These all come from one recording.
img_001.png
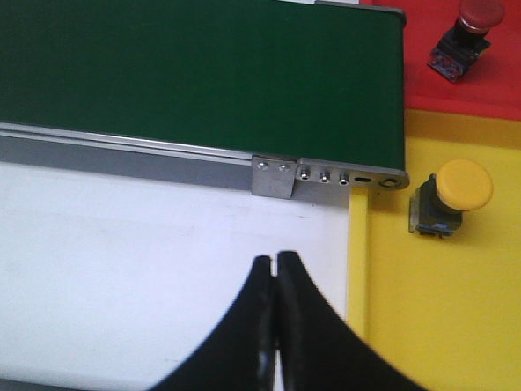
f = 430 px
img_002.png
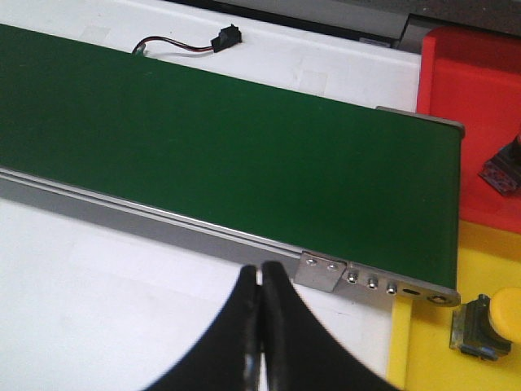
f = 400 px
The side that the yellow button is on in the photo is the right.
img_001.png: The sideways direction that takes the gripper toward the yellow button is right.
